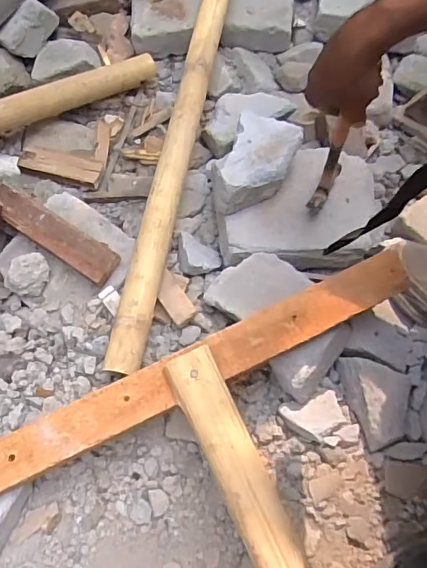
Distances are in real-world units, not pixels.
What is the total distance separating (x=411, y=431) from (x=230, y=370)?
273 millimetres

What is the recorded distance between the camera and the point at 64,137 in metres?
0.941

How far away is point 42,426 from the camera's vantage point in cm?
62.5

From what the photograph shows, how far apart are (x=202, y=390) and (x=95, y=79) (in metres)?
0.637

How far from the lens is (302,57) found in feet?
3.311

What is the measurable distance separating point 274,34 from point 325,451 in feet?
2.576

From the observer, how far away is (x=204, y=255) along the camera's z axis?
83.2 centimetres

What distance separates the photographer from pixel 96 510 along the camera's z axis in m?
0.684

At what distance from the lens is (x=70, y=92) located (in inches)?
36.04

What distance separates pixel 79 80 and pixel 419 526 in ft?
2.856

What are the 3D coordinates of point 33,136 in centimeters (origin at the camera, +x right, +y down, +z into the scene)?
(-35.0, -28.8, 94.8)

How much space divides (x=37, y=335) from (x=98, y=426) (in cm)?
23.5

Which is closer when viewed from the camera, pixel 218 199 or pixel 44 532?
pixel 44 532

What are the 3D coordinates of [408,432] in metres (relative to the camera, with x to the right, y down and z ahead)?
(0.254, 0.192, 0.738)

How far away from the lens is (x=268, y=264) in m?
0.772

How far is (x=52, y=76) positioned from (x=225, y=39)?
360 mm

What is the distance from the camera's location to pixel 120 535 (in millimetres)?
676

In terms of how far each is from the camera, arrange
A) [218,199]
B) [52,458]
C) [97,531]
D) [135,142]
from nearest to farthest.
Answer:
[52,458], [97,531], [218,199], [135,142]

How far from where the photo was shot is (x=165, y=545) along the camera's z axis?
2.212 ft

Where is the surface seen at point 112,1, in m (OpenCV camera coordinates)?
(-0.217, -0.609, 1.034)

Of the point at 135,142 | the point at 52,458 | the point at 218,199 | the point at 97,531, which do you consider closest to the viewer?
the point at 52,458

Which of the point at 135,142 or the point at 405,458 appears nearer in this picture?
the point at 405,458
